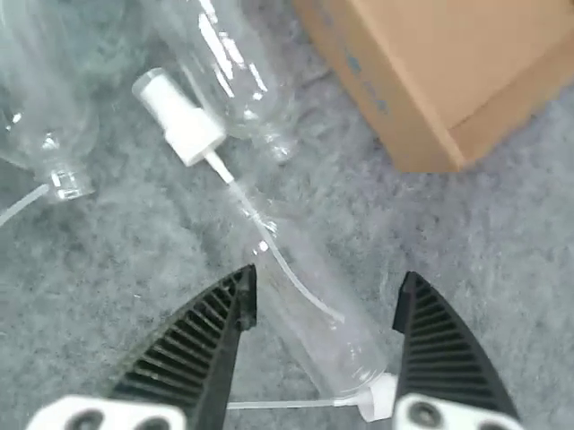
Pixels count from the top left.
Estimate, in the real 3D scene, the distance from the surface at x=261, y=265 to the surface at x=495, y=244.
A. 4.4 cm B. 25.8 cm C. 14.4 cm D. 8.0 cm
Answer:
C
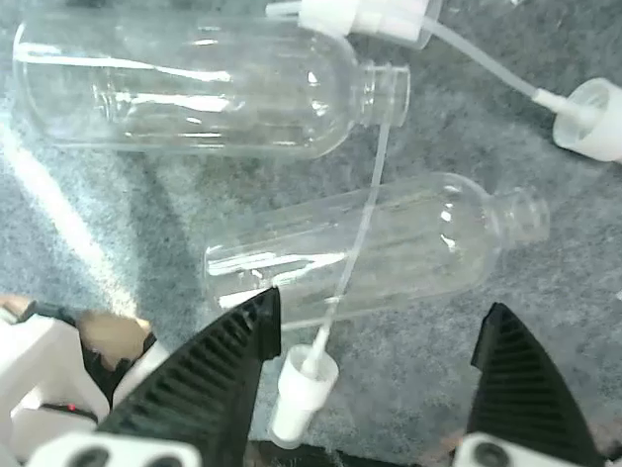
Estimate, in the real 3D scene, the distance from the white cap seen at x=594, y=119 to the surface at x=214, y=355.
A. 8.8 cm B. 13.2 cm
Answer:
B
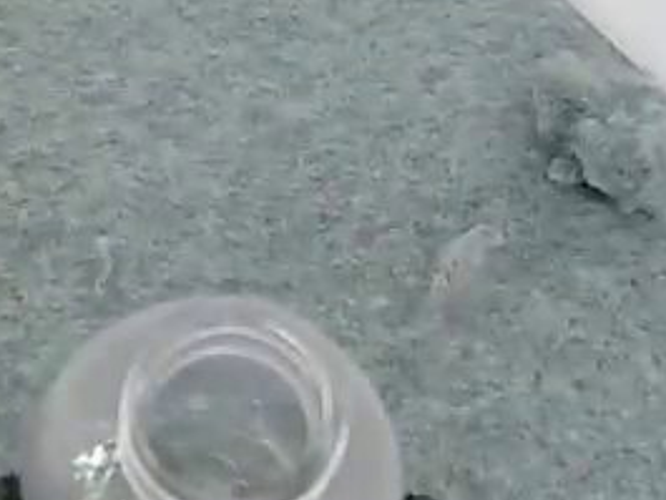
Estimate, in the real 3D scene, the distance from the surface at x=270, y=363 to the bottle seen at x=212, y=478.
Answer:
1.5 cm
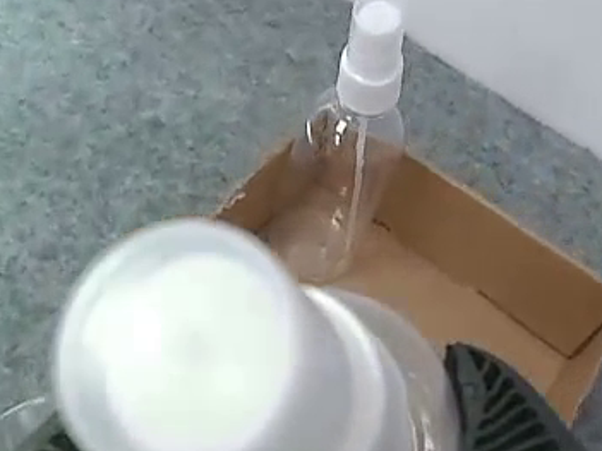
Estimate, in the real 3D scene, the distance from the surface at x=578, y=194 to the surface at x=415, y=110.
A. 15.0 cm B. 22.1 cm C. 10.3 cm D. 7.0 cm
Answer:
C
